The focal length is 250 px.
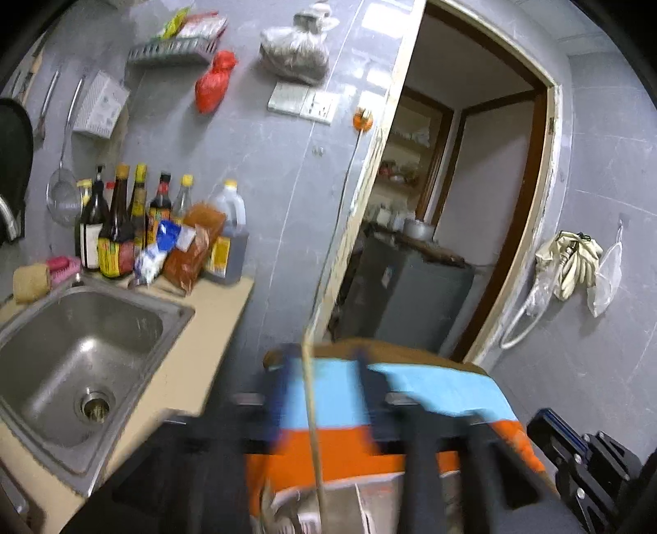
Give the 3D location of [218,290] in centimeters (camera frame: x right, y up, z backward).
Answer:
(-25.4, -1.0, -56.9)

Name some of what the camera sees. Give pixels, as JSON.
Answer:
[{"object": "steel sink", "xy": [82, 349]}, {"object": "white holder", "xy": [328, 505]}, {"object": "long pale chopstick", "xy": [313, 427]}]

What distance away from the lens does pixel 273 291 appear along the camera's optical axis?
2.351 feet

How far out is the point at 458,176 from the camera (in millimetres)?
1530

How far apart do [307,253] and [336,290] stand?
0.465 feet

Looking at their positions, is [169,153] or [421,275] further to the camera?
[421,275]

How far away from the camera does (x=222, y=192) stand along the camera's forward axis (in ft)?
1.770

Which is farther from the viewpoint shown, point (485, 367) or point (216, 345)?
point (485, 367)

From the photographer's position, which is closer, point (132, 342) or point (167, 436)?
point (167, 436)

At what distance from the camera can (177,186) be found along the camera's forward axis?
0.568 meters

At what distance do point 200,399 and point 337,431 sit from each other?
18.9 centimetres

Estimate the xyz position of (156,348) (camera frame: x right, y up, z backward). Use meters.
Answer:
(-0.271, -0.100, -0.335)

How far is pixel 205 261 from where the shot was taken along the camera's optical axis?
0.556 metres

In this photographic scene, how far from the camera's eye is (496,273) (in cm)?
89.5

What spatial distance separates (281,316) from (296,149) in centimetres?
47.7

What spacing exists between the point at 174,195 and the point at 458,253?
5.007 feet

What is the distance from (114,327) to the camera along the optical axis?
0.414 metres

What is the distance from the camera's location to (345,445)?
0.280 meters
